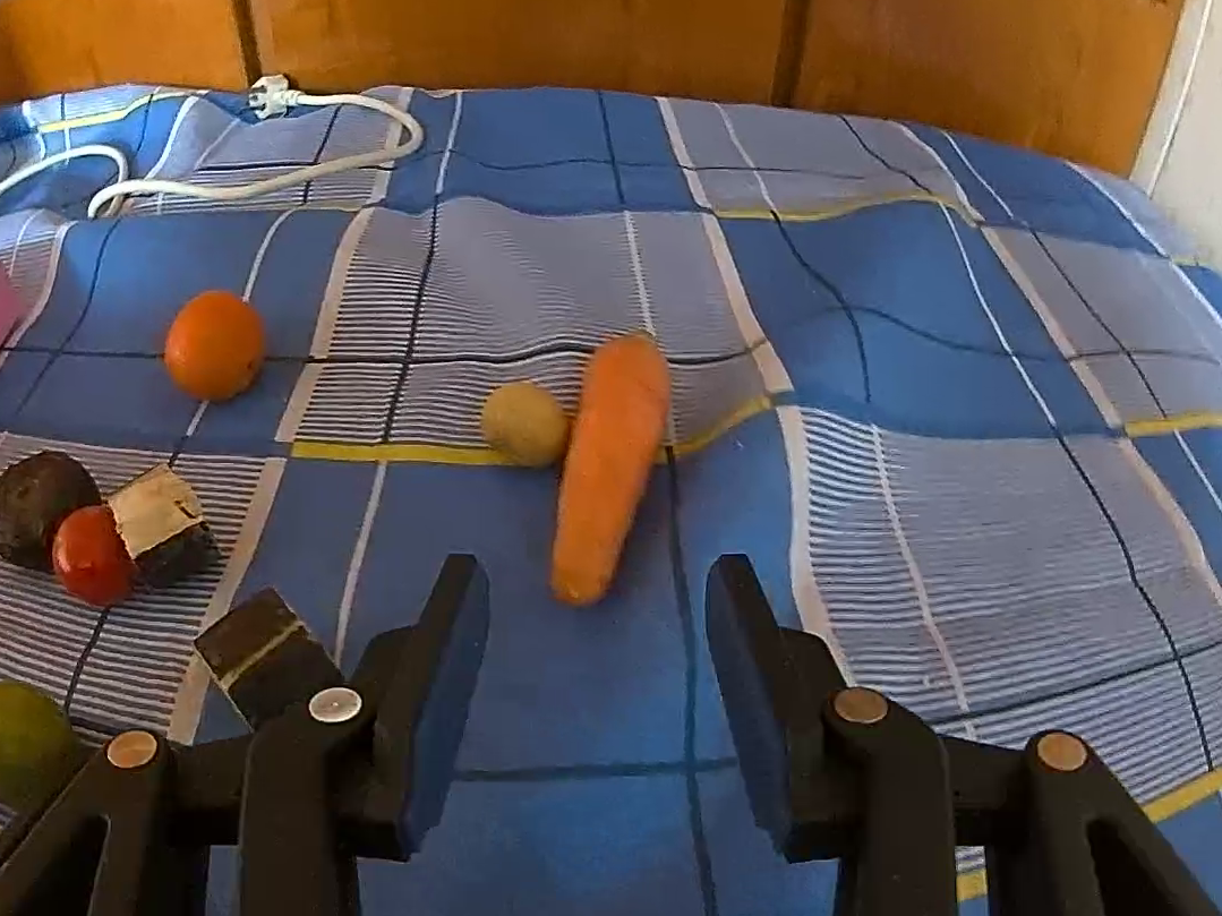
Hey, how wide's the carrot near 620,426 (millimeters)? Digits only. 24
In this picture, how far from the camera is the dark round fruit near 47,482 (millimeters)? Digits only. 168
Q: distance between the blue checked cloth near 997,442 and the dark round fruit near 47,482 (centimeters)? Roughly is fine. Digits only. 33
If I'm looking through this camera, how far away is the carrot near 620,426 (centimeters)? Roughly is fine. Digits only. 20
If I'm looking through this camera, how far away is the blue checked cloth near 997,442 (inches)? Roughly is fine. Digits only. 9
